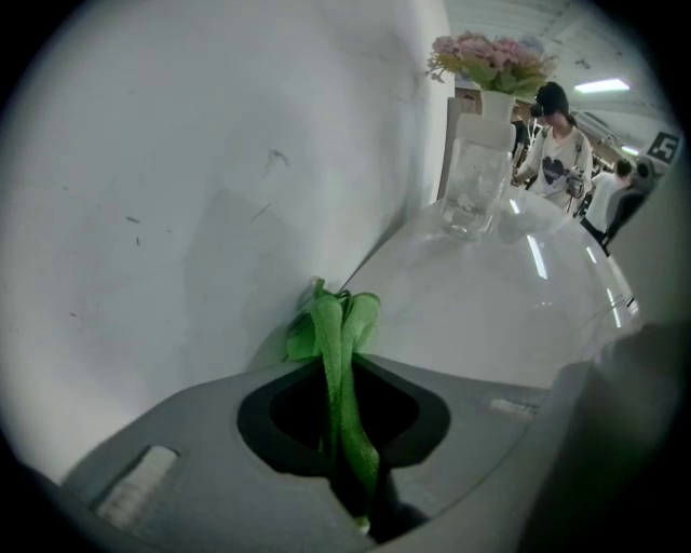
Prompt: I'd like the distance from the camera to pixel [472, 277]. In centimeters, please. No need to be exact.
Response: 15 centimeters

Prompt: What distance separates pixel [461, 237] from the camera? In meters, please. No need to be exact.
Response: 0.19 meters

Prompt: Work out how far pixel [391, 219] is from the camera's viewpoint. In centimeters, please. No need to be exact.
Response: 21 centimeters

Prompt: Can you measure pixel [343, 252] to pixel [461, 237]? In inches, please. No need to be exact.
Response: 7 inches

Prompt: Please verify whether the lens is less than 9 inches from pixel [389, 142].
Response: Yes

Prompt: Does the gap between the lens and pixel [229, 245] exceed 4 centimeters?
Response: Yes

